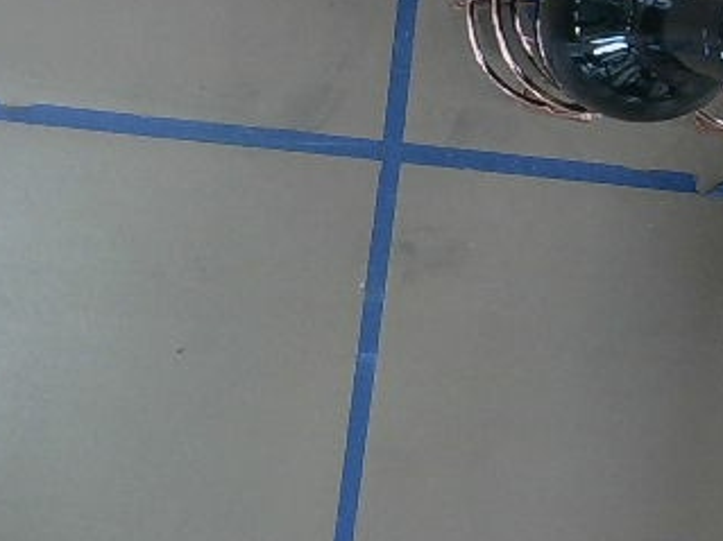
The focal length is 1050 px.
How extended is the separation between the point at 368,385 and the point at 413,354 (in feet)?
0.091

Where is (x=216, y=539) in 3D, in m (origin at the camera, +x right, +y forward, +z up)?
(-0.073, 0.542, -0.136)

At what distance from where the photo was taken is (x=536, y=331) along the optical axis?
1.749 ft

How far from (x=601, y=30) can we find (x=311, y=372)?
25.2cm

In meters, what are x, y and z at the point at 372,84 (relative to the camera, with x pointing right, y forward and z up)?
(0.005, 0.504, 0.090)

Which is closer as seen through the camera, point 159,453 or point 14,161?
point 14,161

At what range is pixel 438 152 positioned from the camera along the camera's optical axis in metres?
0.512

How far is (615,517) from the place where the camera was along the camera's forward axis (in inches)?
21.86

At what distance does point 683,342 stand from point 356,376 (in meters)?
0.166

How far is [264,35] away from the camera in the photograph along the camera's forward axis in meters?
0.495

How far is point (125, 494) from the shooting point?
0.535 metres

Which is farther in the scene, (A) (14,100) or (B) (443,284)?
(B) (443,284)

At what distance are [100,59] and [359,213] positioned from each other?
14.4cm

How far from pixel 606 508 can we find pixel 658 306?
0.108 m

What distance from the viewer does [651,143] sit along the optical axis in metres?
0.519

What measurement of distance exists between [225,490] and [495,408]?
141 millimetres

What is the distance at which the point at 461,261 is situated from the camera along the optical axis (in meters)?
0.524

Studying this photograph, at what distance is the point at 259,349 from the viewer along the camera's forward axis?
0.525m

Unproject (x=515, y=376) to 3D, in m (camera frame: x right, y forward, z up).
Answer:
(0.077, 0.537, -0.053)

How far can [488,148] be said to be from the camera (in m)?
0.514

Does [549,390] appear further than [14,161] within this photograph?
Yes
